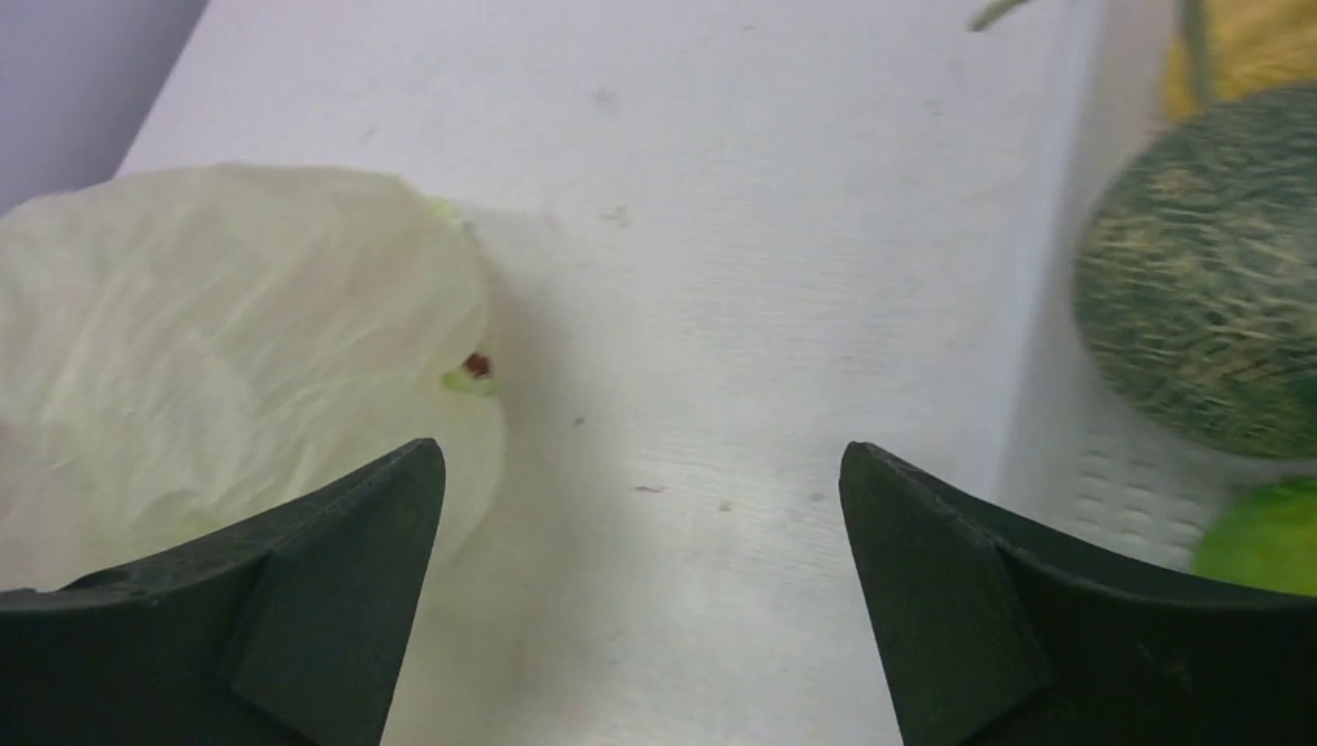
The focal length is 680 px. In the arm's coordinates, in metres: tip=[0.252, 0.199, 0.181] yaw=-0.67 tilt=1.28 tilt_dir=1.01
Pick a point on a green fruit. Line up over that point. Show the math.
Green fruit: pixel (1195, 264)
Spot straight below the gripper: (774, 552)
Gap right in the image ~ 0.144 m
Gap up in the image ~ 0.062 m
Image right, in the arm's axes = (cos(yaw), sin(yaw)) = (cos(-0.67), sin(-0.67)) = (0.784, -0.621)
Image up, in the arm's axes = (-sin(yaw), cos(yaw)) = (0.621, 0.784)
Move = gap right * image right + gap up * image up = 0.144 * (0.784, -0.621) + 0.062 * (0.621, 0.784) = (0.151, -0.041) m
Target = tip + move = (0.252, 0.199) + (0.151, -0.041) = (0.403, 0.158) m
Length of the move = sqrt(0.151**2 + (-0.041)**2) = 0.156 m
Already lined up (within 0.02 m)? 0.156 >= 0.02, so no
